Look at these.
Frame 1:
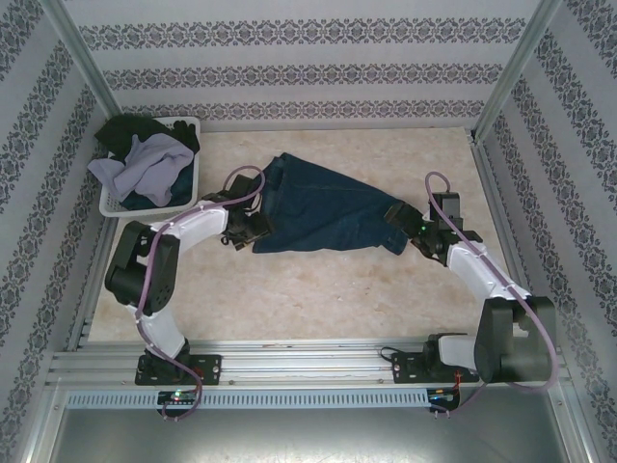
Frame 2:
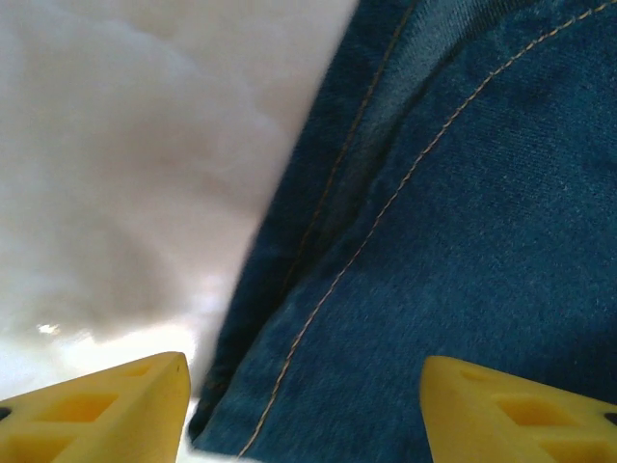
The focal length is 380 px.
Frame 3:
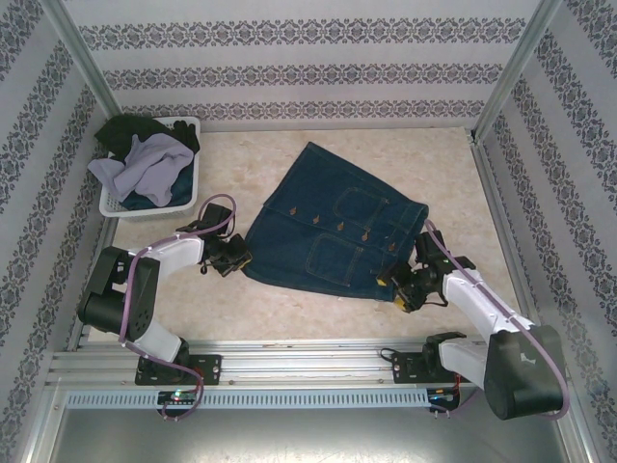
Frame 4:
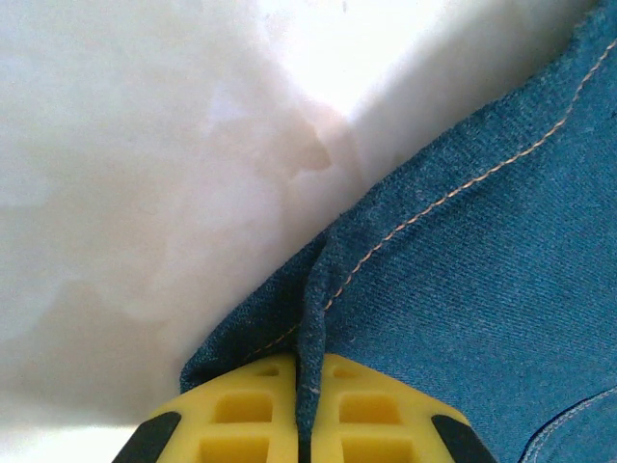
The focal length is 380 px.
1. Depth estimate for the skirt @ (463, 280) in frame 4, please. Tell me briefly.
Depth: 9.8 cm.
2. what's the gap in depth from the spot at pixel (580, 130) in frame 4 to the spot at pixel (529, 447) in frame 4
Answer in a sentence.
It's 5.7 cm deeper.
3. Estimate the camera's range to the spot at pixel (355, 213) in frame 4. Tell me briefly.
Around 8.3 cm.
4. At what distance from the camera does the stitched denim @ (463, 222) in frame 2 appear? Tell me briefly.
Around 12.3 cm.
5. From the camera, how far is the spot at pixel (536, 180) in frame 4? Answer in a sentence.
That's 9.6 cm.
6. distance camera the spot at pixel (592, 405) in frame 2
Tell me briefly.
Approximately 6.7 cm.
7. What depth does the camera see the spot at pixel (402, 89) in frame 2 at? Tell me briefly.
Approximately 10.8 cm.
